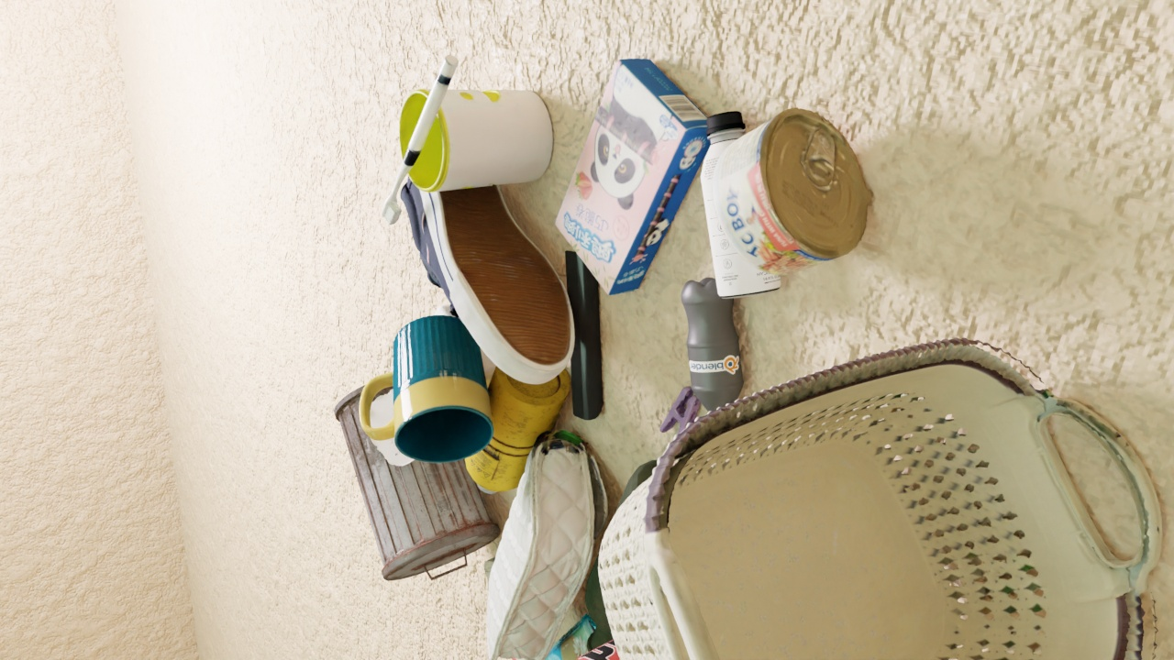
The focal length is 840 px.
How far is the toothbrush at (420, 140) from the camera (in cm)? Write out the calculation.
Edge pixels: (451, 56), (387, 222)
True size across the view ≈ 14.3 cm
Apparent size = √((451 - 387)² + (222 - 56)²) = 178 px
Distance from the camera = focal length × true size / apparent size = 840 × 14.3 / 178 = 67.5 cm
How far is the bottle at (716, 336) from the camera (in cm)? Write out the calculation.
Edge pixels: (706, 278), (719, 407)
True size across the view ≈ 9.0 cm
Apparent size = √((719 - 706)² + (407 - 278)²) = 130 px
Distance from the camera = focal length × true size / apparent size = 840 × 9.0 / 130 = 58.2 cm
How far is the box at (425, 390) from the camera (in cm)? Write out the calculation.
Edge pixels: (431, 315), (431, 463)
True size across the view ≈ 15.2 cm
Apparent size = 463 - 315 = 148 px
Distance from the camera = focal length × true size / apparent size = 840 × 15.2 / 148 = 86.3 cm
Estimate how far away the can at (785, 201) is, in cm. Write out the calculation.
Edge pixels: (788, 109), (787, 273)
True size across the view ≈ 9.3 cm
Apparent size = √((788 - 787)² + (273 - 109)²) = 164 px
Distance from the camera = focal length × true size / apparent size = 840 × 9.3 / 164 = 47.6 cm
